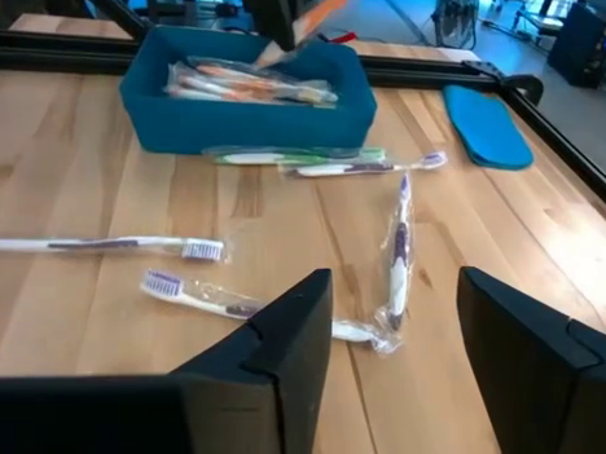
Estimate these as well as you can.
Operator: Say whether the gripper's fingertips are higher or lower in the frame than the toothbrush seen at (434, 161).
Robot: lower
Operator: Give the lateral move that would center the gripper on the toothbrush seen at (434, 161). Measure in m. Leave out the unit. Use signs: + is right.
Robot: +0.070
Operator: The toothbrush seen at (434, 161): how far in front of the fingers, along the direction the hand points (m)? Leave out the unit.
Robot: 0.385
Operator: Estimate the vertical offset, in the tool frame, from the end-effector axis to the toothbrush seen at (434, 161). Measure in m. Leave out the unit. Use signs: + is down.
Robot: +0.055
